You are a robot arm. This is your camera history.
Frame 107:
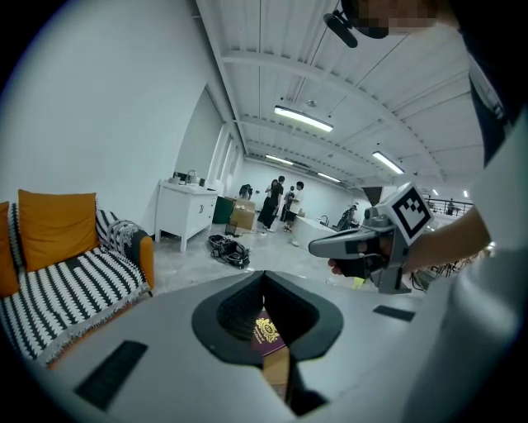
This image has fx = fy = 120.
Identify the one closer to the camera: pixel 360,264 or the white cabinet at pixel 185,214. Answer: pixel 360,264
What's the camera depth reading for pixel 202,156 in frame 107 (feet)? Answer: approx. 8.0 feet
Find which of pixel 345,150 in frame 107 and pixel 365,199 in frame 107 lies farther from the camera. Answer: pixel 365,199 in frame 107
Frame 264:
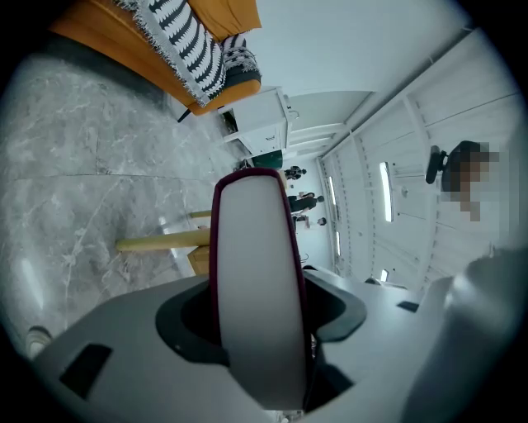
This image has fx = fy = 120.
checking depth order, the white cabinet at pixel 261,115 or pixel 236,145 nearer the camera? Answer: the white cabinet at pixel 261,115
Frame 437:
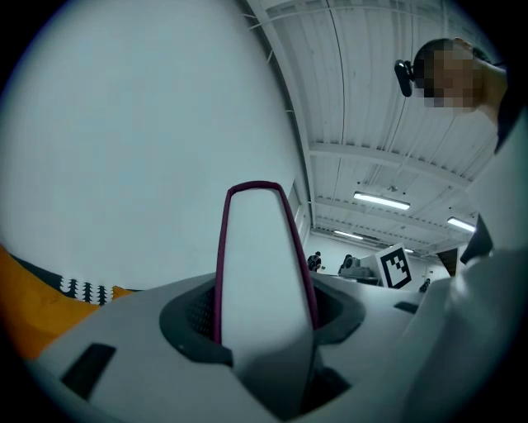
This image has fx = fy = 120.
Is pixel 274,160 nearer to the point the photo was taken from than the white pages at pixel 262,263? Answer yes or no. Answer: no
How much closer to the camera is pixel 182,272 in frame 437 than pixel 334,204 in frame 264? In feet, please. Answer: 13.9 feet
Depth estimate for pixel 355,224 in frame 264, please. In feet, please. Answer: approx. 13.0 feet
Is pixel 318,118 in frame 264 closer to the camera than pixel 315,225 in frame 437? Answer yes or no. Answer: yes
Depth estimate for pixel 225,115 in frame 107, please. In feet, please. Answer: approx. 8.3 feet
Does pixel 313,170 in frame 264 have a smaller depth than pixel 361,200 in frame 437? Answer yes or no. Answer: no
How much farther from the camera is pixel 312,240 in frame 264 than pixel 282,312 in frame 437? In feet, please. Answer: 17.8 feet
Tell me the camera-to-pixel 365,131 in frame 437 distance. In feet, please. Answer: approx. 4.0 feet
